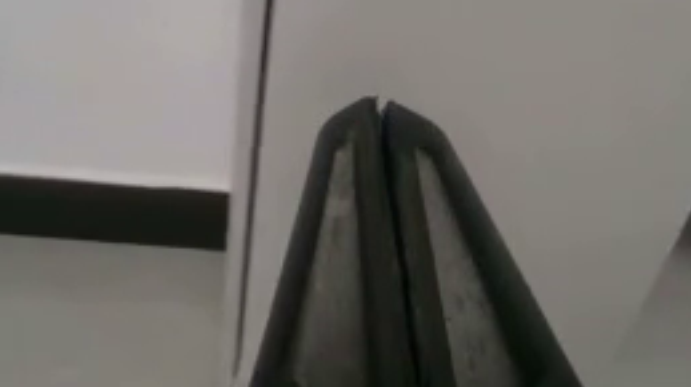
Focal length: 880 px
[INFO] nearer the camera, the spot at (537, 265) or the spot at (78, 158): spot at (537, 265)
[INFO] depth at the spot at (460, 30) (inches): 13
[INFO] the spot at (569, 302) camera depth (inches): 18
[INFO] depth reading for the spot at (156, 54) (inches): 23
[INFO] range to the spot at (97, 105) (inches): 24
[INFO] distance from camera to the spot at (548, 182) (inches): 15
